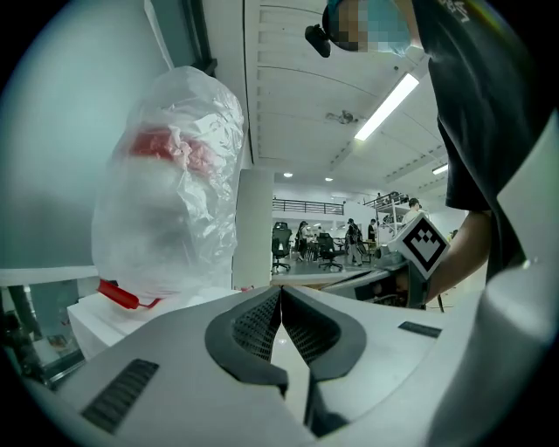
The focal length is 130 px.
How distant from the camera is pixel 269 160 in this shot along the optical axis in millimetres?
3338

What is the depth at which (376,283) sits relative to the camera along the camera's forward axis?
14.3cm

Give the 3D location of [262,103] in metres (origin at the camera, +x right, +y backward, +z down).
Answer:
(-0.279, -1.676, -1.900)

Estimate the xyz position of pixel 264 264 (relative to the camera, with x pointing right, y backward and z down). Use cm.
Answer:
(-19.0, -154.8, 51.1)

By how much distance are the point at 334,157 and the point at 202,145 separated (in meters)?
3.57

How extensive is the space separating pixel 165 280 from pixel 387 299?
0.31 metres

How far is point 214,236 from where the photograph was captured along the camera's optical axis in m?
0.20

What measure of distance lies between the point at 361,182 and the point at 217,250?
4.79 meters

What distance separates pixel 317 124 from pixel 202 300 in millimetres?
2829

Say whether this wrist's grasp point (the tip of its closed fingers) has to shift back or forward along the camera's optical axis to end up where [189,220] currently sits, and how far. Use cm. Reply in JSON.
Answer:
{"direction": "forward", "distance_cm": 4.3}

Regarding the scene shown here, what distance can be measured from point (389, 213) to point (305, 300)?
456.9 centimetres

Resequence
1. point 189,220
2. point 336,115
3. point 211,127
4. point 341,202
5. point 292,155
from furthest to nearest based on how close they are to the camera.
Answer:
point 341,202 > point 292,155 > point 336,115 > point 211,127 > point 189,220

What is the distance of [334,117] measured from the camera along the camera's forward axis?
1842 millimetres

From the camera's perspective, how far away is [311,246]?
152.82 inches

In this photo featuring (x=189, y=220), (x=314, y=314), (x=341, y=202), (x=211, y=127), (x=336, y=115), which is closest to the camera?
(x=314, y=314)

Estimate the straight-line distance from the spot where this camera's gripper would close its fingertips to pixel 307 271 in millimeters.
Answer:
3755

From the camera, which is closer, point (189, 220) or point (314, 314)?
point (314, 314)

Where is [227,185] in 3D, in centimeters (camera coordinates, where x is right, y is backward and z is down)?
(-10.6, -25.2, -7.4)

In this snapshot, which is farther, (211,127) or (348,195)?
(348,195)

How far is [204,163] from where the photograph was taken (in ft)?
0.62

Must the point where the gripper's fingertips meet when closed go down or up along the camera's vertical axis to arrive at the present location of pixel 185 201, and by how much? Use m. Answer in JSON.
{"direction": "up", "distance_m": 0.080}

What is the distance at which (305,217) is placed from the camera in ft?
13.08

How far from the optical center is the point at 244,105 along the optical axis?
1483 mm

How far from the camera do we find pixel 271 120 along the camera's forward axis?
2.05 metres

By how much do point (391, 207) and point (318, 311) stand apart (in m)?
4.39

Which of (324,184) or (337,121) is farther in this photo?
(324,184)

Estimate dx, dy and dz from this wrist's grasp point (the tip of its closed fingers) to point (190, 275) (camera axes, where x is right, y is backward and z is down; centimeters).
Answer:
(-13.9, -5.5, 2.6)
